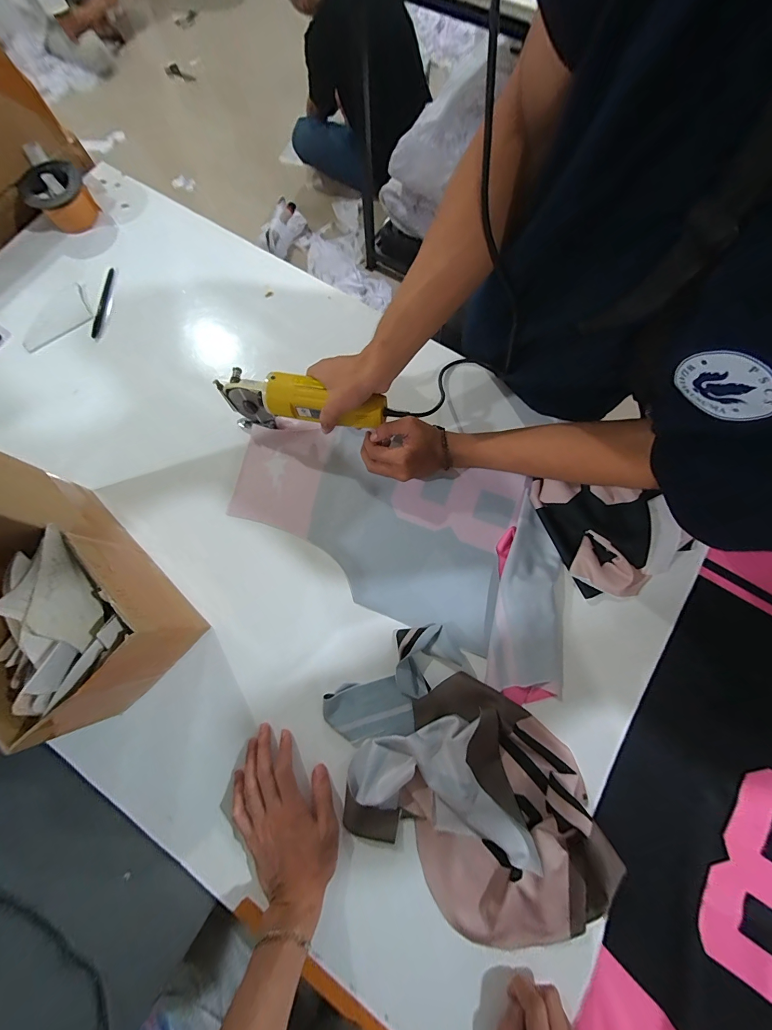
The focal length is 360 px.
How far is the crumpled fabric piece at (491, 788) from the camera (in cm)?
43.5
